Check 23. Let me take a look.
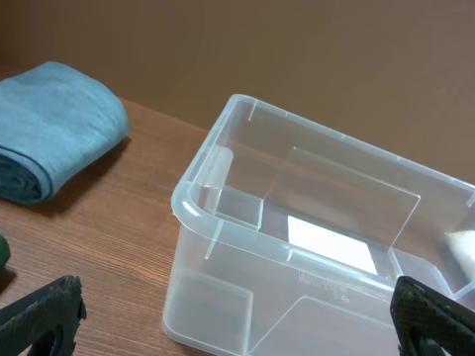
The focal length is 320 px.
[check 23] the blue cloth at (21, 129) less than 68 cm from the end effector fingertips Yes
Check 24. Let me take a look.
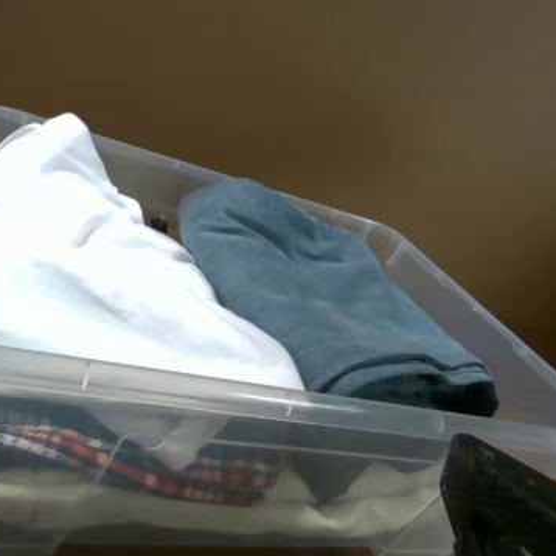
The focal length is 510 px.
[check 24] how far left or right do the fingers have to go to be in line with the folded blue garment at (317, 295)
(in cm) Best guess: 7.5 cm to the right.
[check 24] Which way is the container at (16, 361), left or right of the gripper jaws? Left, I think.
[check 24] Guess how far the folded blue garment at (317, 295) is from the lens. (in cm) Its depth is about 33.9 cm.
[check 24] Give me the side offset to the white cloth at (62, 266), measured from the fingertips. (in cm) About 6.6 cm to the left, I think.
